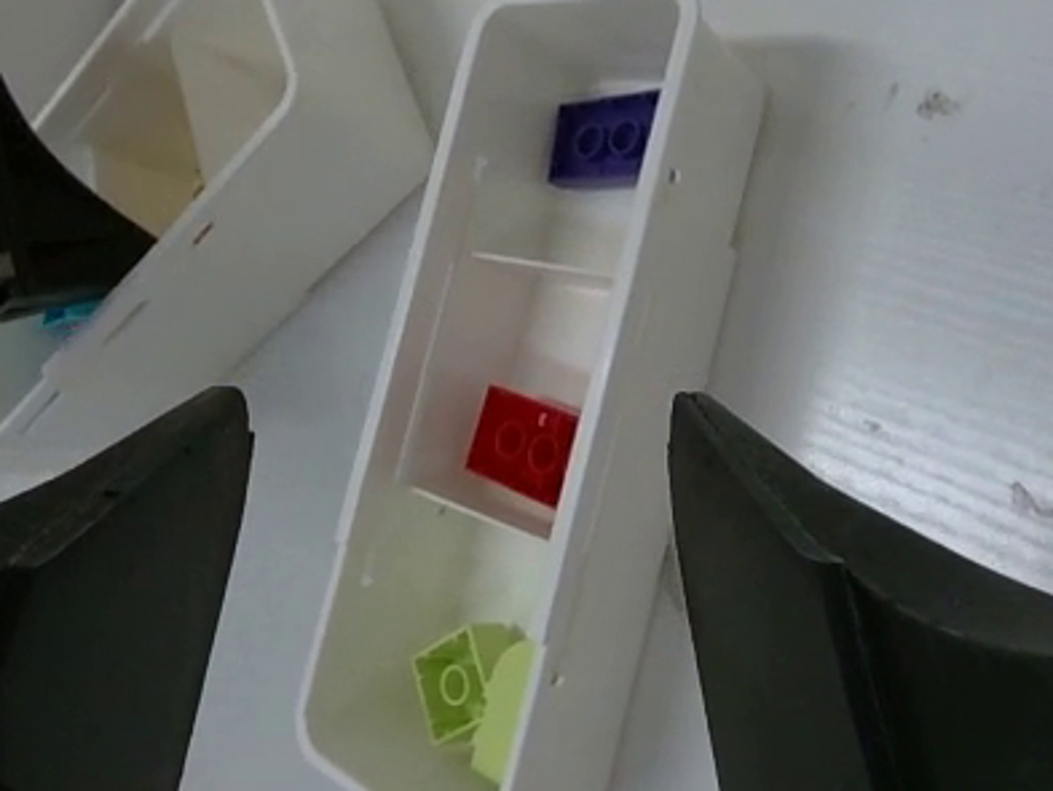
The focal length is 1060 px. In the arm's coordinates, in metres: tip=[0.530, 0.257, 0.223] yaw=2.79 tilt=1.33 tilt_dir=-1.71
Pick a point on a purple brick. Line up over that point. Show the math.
Purple brick: at (604, 135)
Spot straight below the gripper: (962, 550)
Error right in the image ≈ -0.097 m
Error up in the image ≈ 0.155 m
Image right, in the arm's axes = (cos(yaw), sin(yaw)) = (cos(2.79), sin(2.79)) = (-0.939, 0.344)
Image up, in the arm's axes = (-sin(yaw), cos(yaw)) = (-0.344, -0.939)
Move = error right × image right + error up × image up = -0.097 × (-0.939, 0.344) + 0.155 × (-0.344, -0.939) = (0.038, -0.179) m
Goal = tip + move = (0.530, 0.257) + (0.038, -0.179) = (0.568, 0.078) m
Length of the move = √(0.038² + (-0.179)²) = 0.183 m
Lined up before moving (within 0.02 m)? 0.183 ≥ 0.02, so no
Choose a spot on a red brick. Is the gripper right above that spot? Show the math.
Red brick: at (523, 443)
Spot straight below the gripper: (962, 550)
Error right in the image ≈ -0.131 m
Error up in the image ≈ 0.044 m
Image right, in the arm's axes = (cos(yaw), sin(yaw)) = (cos(2.79), sin(2.79)) = (-0.939, 0.344)
Image up, in the arm's axes = (-sin(yaw), cos(yaw)) = (-0.344, -0.939)
Move = error right × image right + error up × image up = -0.131 × (-0.939, 0.344) + 0.044 × (-0.344, -0.939) = (0.108, -0.086) m
Goal = tip + move = (0.530, 0.257) + (0.108, -0.086) = (0.638, 0.171) m
Length of the move = √(0.108² + (-0.086)²) = 0.138 m
Lined up (within 0.02 m)? 0.138 ≥ 0.02, so no
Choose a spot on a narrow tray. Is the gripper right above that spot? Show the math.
Narrow tray: at (687, 274)
Spot straight below the gripper: (962, 550)
Error right in the image ≈ -0.058 m
Error up in the image ≈ 0.084 m
Image right, in the arm's axes = (cos(yaw), sin(yaw)) = (cos(2.79), sin(2.79)) = (-0.939, 0.344)
Image up, in the arm's axes = (-sin(yaw), cos(yaw)) = (-0.344, -0.939)
Move = error right × image right + error up × image up = -0.058 × (-0.939, 0.344) + 0.084 × (-0.344, -0.939) = (0.026, -0.099) m
Goal = tip + move = (0.530, 0.257) + (0.026, -0.099) = (0.556, 0.158) m
Length of the move = √(0.026² + (-0.099)²) = 0.102 m
Lined up (within 0.02 m)? 0.102 ≥ 0.02, so no
